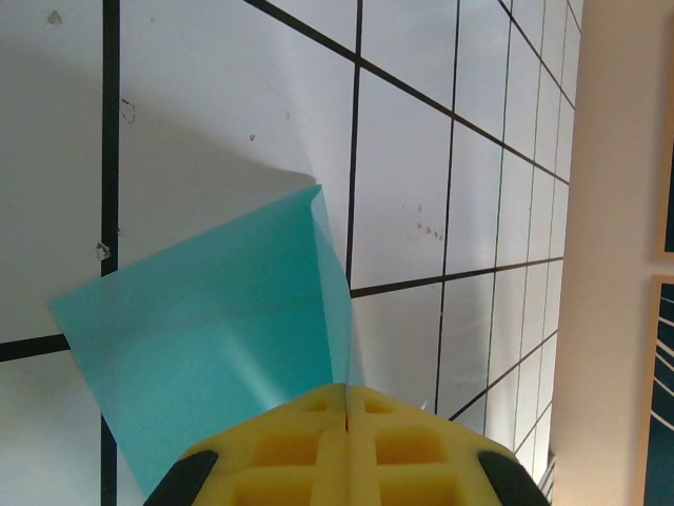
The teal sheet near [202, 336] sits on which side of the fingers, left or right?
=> left
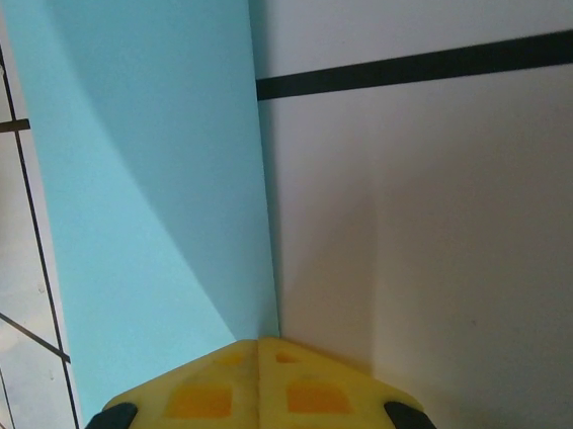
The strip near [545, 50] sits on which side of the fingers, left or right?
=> right
